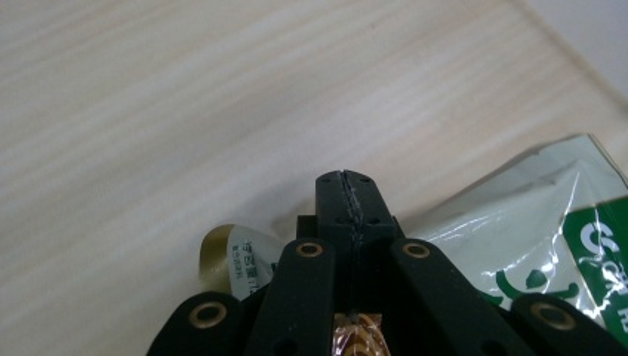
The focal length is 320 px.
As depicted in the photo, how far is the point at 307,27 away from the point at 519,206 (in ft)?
0.40

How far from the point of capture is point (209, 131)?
0.456ft

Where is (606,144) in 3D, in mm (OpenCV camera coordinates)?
(130, -15, 142)

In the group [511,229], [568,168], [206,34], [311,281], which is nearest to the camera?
[311,281]

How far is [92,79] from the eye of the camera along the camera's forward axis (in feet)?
0.48

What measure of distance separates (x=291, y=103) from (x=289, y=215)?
5.1cm

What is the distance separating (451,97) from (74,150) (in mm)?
167

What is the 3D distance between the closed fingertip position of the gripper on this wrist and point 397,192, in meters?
0.03

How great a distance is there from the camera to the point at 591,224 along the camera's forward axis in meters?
0.12

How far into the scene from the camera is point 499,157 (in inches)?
5.47

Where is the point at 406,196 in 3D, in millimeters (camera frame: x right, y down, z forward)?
(38, 8, 133)

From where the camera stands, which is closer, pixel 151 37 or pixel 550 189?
pixel 550 189

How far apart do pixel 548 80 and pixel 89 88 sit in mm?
213

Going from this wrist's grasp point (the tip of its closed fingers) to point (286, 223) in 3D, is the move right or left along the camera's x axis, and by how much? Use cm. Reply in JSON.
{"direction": "left", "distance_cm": 2.1}

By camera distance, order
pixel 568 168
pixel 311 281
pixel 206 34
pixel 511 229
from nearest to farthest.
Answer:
pixel 311 281 < pixel 511 229 < pixel 568 168 < pixel 206 34

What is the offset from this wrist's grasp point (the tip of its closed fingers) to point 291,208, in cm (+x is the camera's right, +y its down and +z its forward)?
(-1.9, 0.5, 1.6)

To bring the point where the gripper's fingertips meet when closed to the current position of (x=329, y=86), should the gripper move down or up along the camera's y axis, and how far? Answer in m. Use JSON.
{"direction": "up", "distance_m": 0.049}

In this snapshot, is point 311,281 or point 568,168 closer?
point 311,281

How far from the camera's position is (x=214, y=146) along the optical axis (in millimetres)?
137

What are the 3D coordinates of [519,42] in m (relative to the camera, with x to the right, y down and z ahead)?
(0.101, -0.067, 0.156)

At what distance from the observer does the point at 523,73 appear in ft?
0.50

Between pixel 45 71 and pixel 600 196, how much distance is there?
243mm

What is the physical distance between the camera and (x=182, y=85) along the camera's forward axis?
146mm

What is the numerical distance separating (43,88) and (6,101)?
16 millimetres

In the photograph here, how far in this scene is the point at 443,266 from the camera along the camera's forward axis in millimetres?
67

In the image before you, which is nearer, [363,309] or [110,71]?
[363,309]

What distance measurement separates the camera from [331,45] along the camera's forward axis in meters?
0.15
